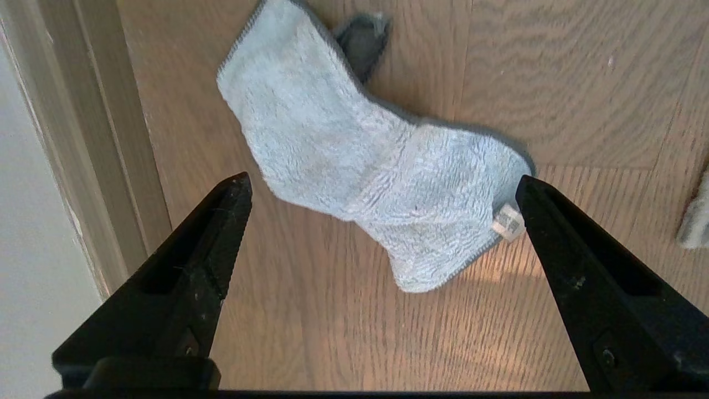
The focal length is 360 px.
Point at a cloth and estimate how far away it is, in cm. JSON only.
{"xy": [354, 139], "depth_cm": 22.4}
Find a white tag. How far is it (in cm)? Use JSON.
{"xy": [509, 221], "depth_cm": 24.7}
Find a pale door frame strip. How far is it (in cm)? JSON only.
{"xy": [94, 139], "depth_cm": 24.5}
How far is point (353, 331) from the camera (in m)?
0.34
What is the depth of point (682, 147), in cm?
22.1
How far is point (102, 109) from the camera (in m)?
0.25
